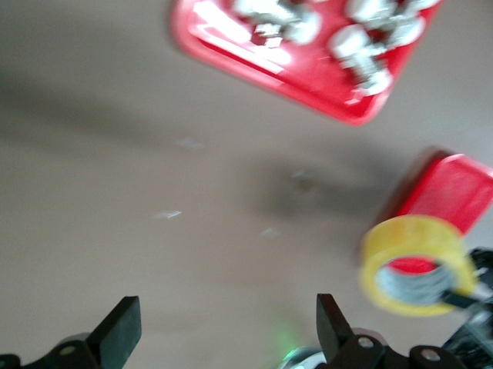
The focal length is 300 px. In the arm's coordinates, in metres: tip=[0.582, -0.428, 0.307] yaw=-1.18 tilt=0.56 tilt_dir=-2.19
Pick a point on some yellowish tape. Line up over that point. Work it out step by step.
Yellowish tape: at (425, 236)
Going straight down, the gripper lands at: (168, 120)
Error right in the image ≈ 0.255 m
Error up in the image ≈ -0.097 m
Image right, in the arm's axes = (cos(yaw), sin(yaw)) = (cos(-1.18), sin(-1.18)) = (0.381, -0.925)
Image up, in the arm's axes = (-sin(yaw), cos(yaw)) = (0.925, 0.381)
Move = error right × image right + error up × image up = 0.255 × (0.381, -0.925) + (-0.097) × (0.925, 0.381) = (0.007, -0.273) m
Goal = tip + move = (0.582, -0.428) + (0.007, -0.273) = (0.589, -0.701) m
Length of the move = √(0.007² + (-0.273)²) = 0.273 m
Already lined up (within 0.02 m)? 0.273 ≥ 0.02, so no
